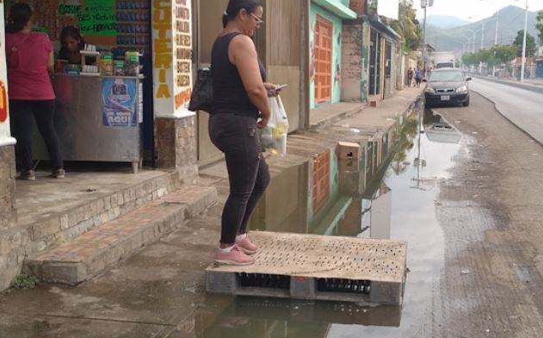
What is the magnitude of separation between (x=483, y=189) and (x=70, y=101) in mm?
5706

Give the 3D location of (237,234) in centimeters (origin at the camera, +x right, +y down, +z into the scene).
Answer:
(-26, 51, 514)

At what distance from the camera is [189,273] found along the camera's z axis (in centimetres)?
533

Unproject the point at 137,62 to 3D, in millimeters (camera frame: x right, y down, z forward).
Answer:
(-1437, -1139, 7157)

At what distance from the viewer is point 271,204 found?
827 centimetres

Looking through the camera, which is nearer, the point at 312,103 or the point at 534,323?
the point at 534,323

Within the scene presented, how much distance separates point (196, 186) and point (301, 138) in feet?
22.6

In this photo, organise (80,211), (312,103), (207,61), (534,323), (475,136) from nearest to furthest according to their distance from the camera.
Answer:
(534,323) → (80,211) → (207,61) → (475,136) → (312,103)

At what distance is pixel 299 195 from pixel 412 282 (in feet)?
12.2

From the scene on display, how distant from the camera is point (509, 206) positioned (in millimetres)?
8280

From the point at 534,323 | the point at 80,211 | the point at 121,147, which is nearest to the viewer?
the point at 534,323

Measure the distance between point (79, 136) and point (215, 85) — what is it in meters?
3.02

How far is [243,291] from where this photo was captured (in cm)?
481

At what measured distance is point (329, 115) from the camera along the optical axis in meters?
19.6

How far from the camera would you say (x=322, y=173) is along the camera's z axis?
10776 mm

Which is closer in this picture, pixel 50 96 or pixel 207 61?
pixel 50 96

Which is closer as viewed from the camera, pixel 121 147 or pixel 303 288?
pixel 303 288

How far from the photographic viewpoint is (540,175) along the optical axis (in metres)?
10.5

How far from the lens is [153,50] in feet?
25.1

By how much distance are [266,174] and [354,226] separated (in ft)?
7.75

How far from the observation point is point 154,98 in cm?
768

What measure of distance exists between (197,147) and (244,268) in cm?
528

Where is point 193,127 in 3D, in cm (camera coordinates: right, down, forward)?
(-96, -51, 825)
